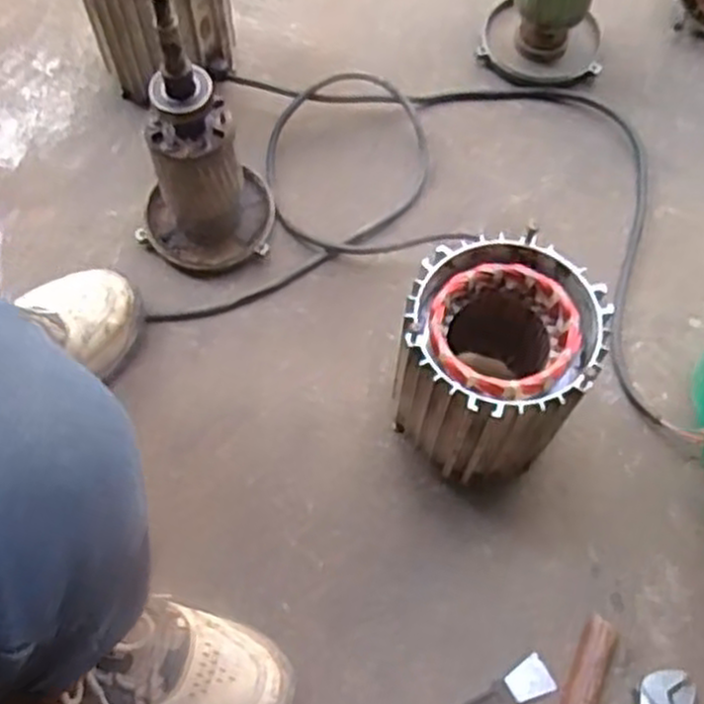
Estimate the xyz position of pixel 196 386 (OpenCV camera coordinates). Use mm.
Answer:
(-149, 34, 745)

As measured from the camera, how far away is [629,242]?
0.814m

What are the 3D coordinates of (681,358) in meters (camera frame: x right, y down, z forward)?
(0.309, 0.008, 0.759)

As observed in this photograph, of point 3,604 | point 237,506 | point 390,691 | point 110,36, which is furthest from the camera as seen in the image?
point 110,36

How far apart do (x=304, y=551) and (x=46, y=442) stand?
1.583ft

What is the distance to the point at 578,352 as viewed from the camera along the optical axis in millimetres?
586

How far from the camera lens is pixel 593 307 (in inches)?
23.32

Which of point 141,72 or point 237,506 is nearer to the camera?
point 237,506

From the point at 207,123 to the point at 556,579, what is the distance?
493 mm

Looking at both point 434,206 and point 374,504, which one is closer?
point 374,504

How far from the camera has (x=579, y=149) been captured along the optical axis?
0.862 meters

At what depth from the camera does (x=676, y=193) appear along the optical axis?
0.846 metres

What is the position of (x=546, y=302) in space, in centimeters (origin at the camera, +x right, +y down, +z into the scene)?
(14.7, -3.7, 61.4)

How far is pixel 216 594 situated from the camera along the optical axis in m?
0.656

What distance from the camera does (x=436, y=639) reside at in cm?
64.6

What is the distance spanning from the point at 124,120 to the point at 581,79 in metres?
0.503

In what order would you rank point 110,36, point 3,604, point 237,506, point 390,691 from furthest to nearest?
point 110,36
point 237,506
point 390,691
point 3,604

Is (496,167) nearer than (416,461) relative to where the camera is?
No

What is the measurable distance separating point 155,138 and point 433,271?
0.906 feet

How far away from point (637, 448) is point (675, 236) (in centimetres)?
24.0

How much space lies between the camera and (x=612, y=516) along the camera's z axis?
0.696 metres

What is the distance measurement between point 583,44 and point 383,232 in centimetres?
33.9

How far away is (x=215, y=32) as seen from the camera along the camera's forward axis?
0.842 metres
